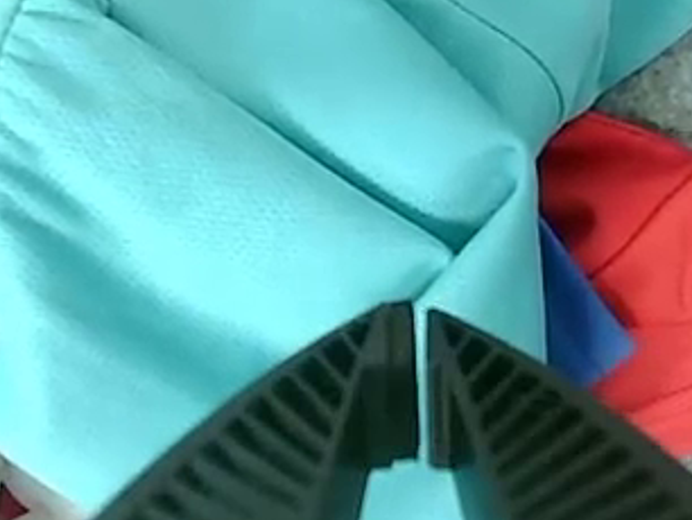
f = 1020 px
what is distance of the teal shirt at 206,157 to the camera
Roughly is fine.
Looks like 7 in.
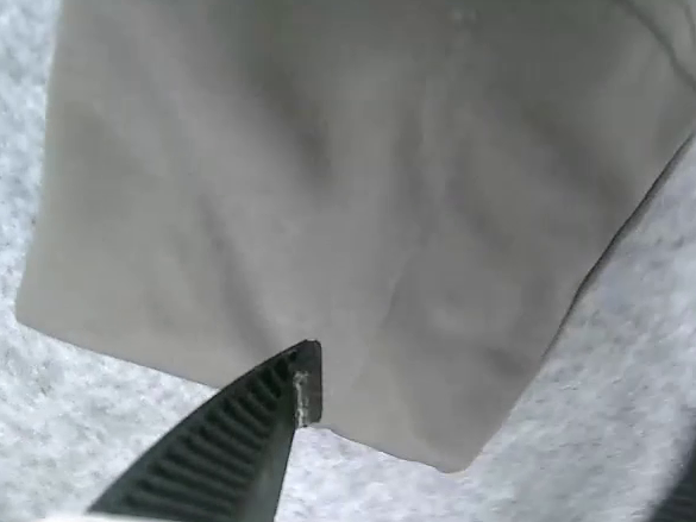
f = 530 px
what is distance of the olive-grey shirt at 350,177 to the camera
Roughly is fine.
Looks like 6 in.
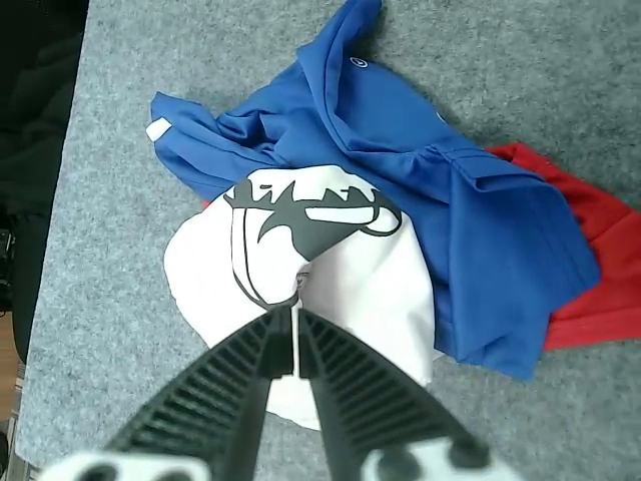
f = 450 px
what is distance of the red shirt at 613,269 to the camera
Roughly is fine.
Looks like 10 in.
